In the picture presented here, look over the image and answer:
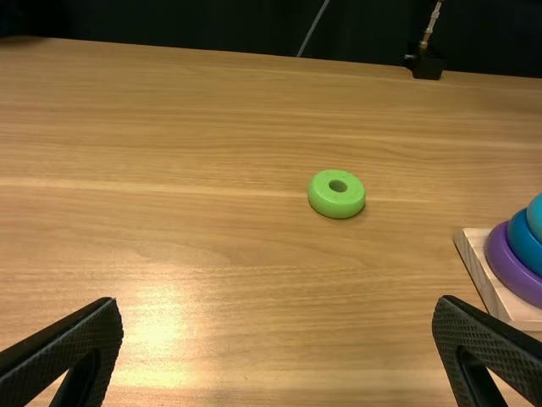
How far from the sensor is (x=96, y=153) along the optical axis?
33.3cm

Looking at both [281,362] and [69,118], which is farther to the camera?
[69,118]

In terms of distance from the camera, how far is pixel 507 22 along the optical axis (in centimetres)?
59.1

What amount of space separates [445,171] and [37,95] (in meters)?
0.49

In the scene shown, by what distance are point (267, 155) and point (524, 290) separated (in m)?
0.25

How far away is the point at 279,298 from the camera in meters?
0.23

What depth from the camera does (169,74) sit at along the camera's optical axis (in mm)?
480

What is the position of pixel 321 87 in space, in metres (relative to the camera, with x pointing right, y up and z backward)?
(0.070, 0.169, -0.489)

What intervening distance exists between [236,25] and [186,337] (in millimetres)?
515

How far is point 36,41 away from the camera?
0.52 m

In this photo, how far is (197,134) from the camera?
1.224 ft

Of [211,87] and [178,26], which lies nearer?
[211,87]

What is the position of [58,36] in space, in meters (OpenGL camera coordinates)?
(-0.364, 0.280, -0.552)

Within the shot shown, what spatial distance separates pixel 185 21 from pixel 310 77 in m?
0.23

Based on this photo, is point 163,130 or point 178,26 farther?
point 178,26

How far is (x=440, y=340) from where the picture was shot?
79 millimetres

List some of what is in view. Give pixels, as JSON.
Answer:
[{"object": "light green ring", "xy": [338, 204]}]

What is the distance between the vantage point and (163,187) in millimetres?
305
